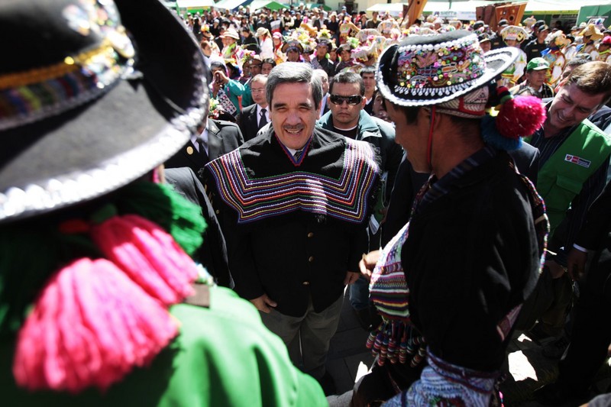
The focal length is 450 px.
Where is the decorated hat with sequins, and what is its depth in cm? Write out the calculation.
Location: (438, 68)
Edges: (377, 79), (516, 54)
Span in pixels = √((516 - 377)² + (79 - 54)²) = 141 px
Physical span ≈ 29.9 cm
Distance = focal length · physical span / span in pixels = 450 · 29.9 / 141 = 95.4 cm
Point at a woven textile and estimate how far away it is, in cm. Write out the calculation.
Location: (299, 187)
Edges: (218, 192), (374, 182)
Span in pixels = √((374 - 218)² + (192 - 182)²) = 156 px
Physical span ≈ 47.4 cm
Distance = focal length · physical span / span in pixels = 450 · 47.4 / 156 = 136.7 cm
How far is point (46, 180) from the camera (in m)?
0.470
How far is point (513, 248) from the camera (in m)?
0.832
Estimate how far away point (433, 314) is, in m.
0.819
